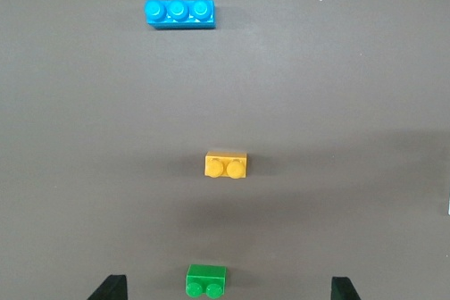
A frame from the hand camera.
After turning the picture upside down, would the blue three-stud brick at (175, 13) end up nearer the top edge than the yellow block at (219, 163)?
no
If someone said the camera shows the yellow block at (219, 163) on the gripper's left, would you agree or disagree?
agree
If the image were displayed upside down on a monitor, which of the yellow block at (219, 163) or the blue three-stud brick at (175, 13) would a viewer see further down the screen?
the blue three-stud brick
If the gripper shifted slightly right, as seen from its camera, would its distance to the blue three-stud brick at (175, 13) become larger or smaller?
larger
